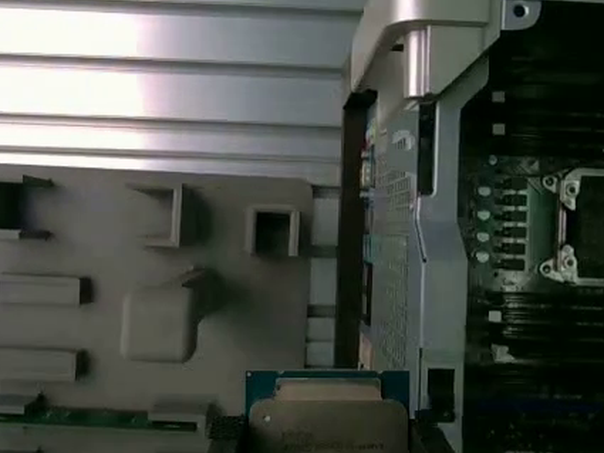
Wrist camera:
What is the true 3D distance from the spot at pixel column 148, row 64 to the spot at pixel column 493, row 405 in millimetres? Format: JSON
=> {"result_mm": 315}
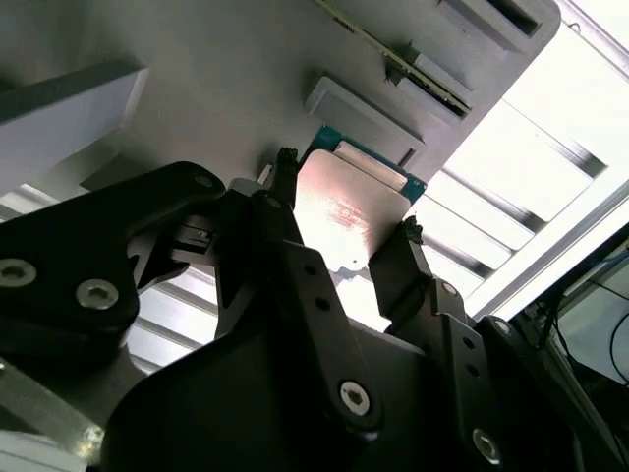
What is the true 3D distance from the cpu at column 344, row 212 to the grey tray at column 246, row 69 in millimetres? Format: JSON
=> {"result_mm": 84}
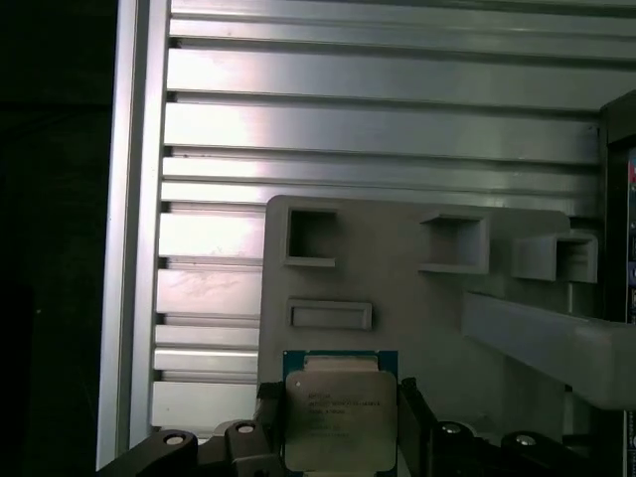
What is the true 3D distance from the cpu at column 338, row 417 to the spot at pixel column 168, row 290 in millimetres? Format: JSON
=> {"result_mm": 176}
